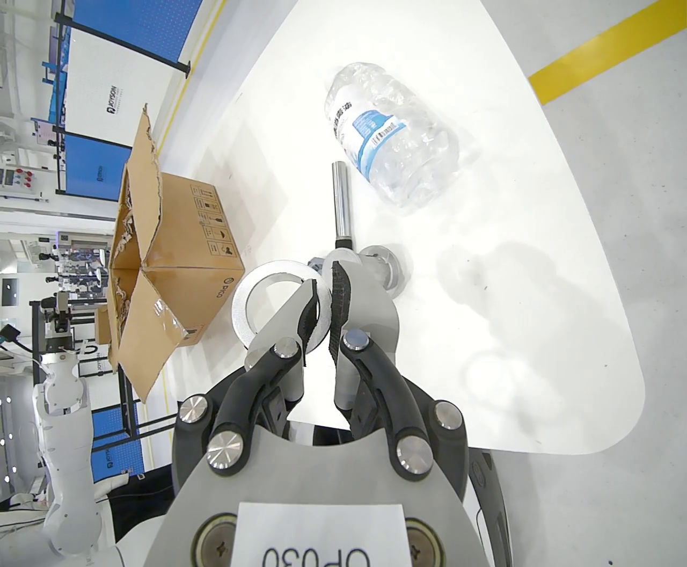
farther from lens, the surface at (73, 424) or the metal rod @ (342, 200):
the surface at (73, 424)
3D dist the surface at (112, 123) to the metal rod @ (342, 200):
4.028 m
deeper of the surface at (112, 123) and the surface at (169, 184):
the surface at (112, 123)
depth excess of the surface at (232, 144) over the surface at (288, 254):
0.119 m
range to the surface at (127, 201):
0.505 m
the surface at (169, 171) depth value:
2.910 m
